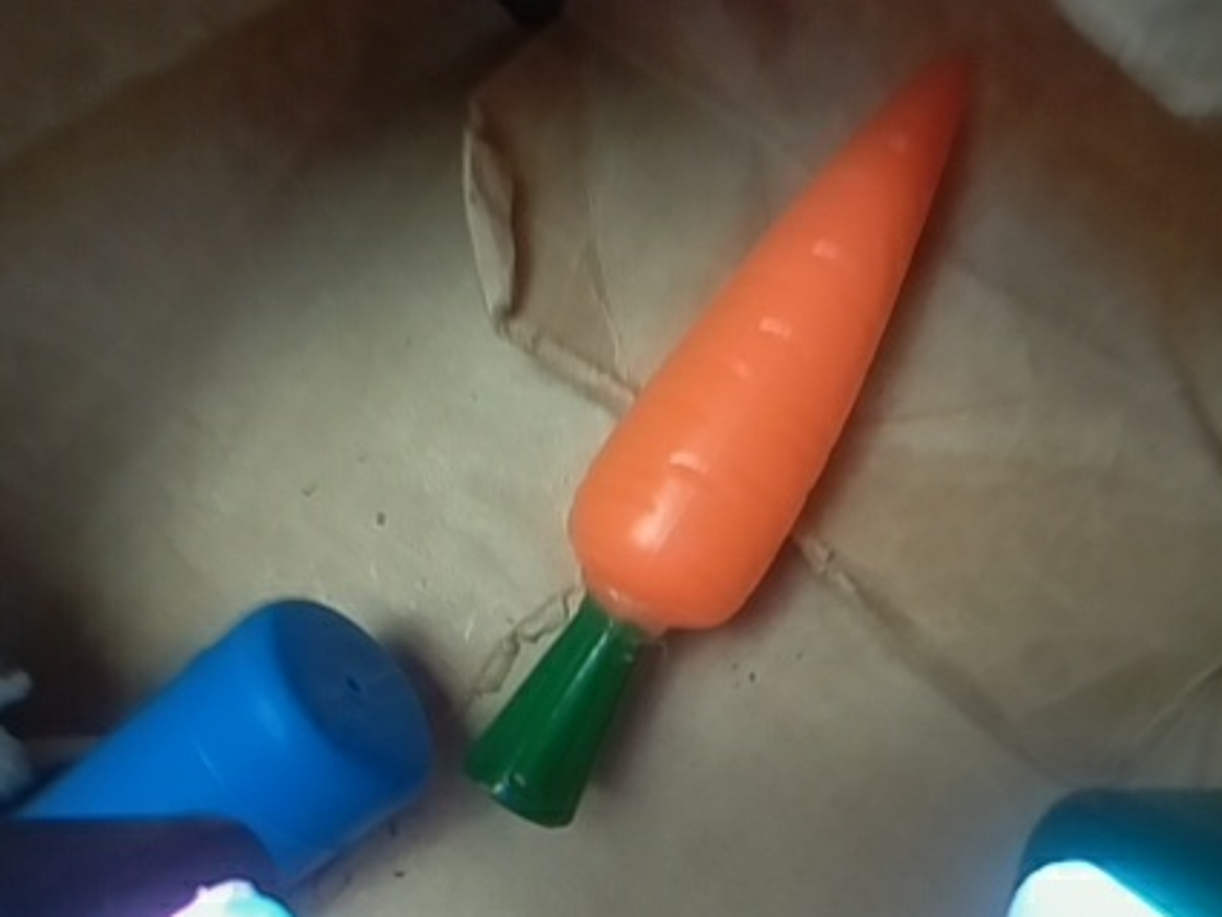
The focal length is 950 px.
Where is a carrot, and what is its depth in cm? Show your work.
Pixel: (772, 389)
Edge pixels: (508, 805), (953, 63)
Span in the image = √((953 - 508)² + (805 - 63)²) = 865 px
Actual span ≈ 12.6 cm
Depth = focal length · actual span / span in the image = 950 · 12.6 / 865 = 13.8 cm
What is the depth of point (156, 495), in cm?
16.2
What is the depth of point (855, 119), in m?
0.15
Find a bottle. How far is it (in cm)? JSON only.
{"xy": [265, 734], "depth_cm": 11.6}
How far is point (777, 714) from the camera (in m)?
0.15
